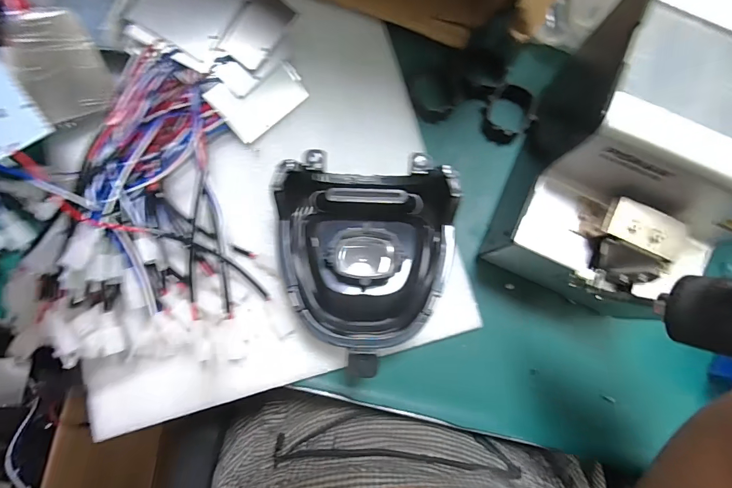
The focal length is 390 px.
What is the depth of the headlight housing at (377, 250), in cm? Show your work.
Opposite edges: (366, 175), (366, 378)
Physical size ≈ 15.5 cm
Size in pixels = 378 − 175 = 203 px
Depth = focal length × physical size / size in pixels = 390 × 15.5 / 203 = 29.8 cm
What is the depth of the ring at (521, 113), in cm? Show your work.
Opposite edges: (506, 83), (506, 145)
Physical size ≈ 5.4 cm
Size in pixels = 145 − 83 = 62 px
Depth = focal length × physical size / size in pixels = 390 × 5.4 / 62 = 34.0 cm
